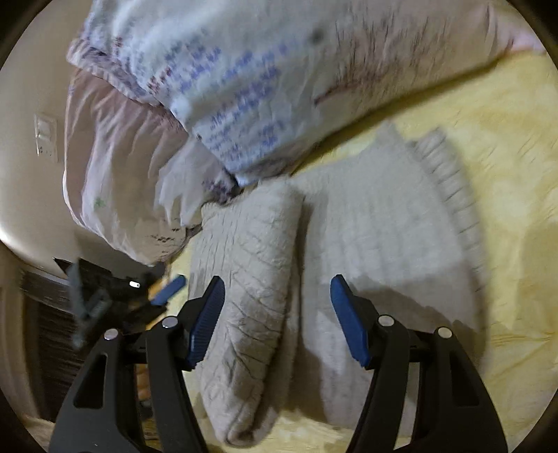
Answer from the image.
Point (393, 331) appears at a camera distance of 66 millimetres.
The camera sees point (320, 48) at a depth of 108 millimetres.
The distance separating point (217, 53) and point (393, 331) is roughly 207 millimetres.
